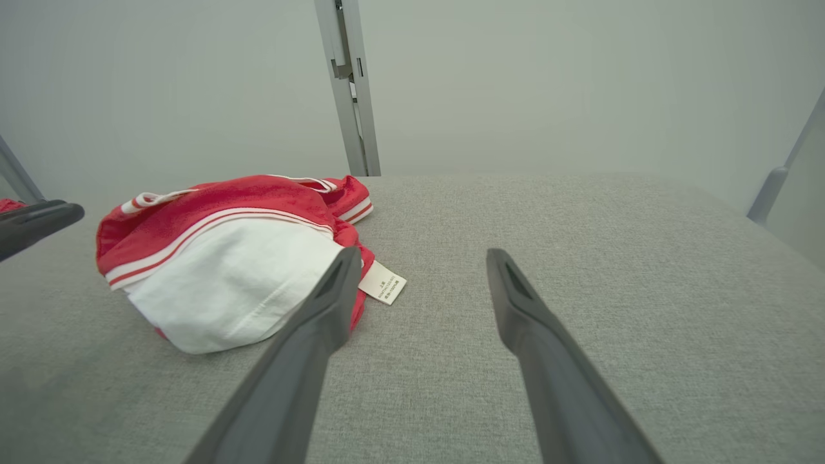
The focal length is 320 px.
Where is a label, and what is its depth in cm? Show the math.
Pixel: (381, 282)
Opposite edges: (373, 298), (390, 271)
Apparent size = sqrt((390 - 373)^2 + (298 - 271)^2) = 32 px
Actual size ≈ 2.7 cm
Depth = focal length * actual size / apparent size = 320 * 2.7 / 32 = 27.0 cm
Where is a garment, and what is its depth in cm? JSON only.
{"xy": [225, 258], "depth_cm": 21.4}
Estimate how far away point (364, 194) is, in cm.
33.3
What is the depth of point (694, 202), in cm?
35.8
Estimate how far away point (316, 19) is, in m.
0.615
